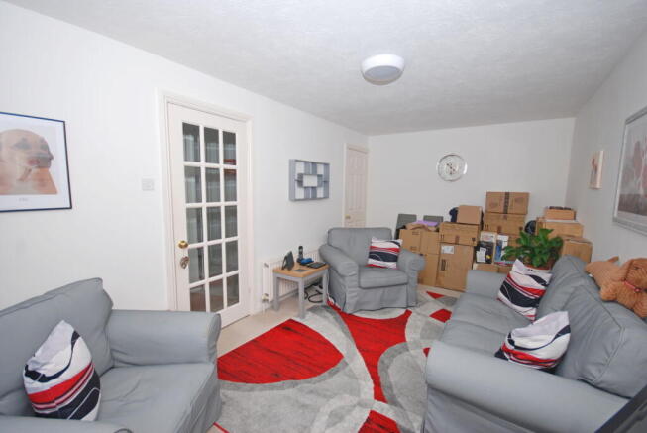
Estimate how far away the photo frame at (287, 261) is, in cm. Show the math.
Opposite edges: (291, 250), (287, 269)
Real size: about 22.1 cm
Apparent size = sqrt((291 - 287)^2 + (269 - 250)^2) = 19 px
Focal length: about 270 px
Distance = focal length * real size / apparent size = 270 * 22.1 / 19 = 314.1 cm
